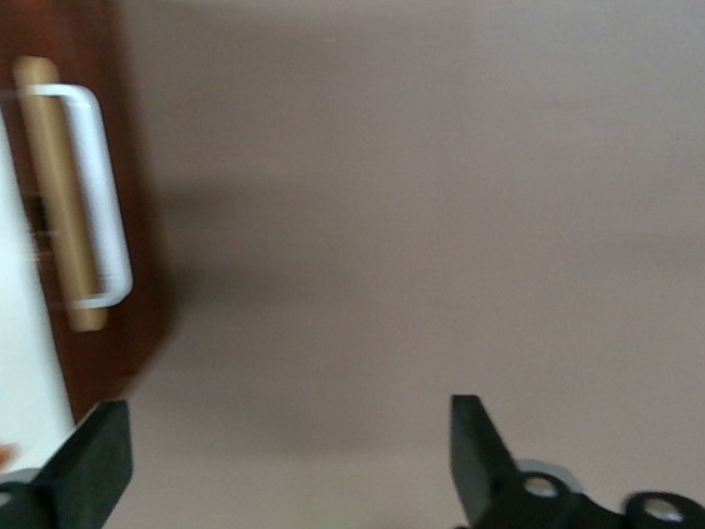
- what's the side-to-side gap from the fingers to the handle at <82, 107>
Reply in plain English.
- Best guess: 17 centimeters to the left.
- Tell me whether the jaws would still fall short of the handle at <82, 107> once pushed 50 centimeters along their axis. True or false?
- false
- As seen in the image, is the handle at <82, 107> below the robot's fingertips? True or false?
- False.
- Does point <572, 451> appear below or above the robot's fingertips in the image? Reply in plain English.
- Point <572, 451> appears below the robot's fingertips in the image.
